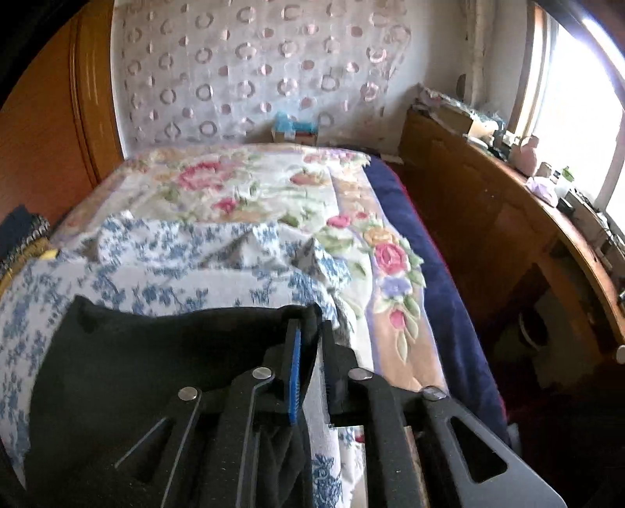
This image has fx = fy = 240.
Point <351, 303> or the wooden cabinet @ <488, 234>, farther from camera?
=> It's the wooden cabinet @ <488, 234>.
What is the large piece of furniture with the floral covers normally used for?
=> Sleeping or resting
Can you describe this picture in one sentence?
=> A black gripper is in front of a bed with floral bedding, with brown wooden furniture and a bright window to the right and a circle-patterned surface behind the bed.
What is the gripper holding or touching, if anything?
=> The gripper appears to be holding a piece of dark cloth.
